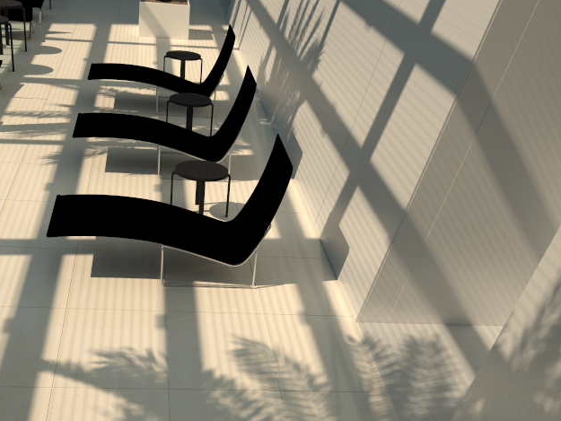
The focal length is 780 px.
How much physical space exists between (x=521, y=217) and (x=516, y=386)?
100 inches

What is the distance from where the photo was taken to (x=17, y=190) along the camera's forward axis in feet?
28.1

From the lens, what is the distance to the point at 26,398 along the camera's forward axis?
17.1 feet

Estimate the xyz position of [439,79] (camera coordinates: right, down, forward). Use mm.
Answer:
(1232, -990, 6457)

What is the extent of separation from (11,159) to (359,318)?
4972 mm

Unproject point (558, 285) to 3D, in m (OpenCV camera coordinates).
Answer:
(1.46, 0.40, 4.18)

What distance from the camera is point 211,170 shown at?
8.32 meters

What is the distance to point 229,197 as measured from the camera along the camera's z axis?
9.06 m

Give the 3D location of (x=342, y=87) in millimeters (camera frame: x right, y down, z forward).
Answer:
(663, -1294, 8913)

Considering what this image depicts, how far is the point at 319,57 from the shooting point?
10.2 m

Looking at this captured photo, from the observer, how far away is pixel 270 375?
5.81 meters

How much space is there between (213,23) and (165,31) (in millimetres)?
2263

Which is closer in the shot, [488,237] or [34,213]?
[488,237]

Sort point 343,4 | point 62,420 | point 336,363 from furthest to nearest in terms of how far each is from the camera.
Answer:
point 343,4 → point 336,363 → point 62,420

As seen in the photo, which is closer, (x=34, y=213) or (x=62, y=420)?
(x=62, y=420)

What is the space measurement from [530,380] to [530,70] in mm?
2745

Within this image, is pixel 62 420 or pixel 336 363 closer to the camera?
pixel 62 420

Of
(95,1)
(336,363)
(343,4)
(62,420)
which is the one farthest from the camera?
(95,1)

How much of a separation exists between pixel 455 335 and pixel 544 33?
2.43 m

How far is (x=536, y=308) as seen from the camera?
4.31 meters

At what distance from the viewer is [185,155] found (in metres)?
10.2

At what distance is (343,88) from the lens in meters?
8.87

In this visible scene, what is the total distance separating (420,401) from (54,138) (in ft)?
21.2
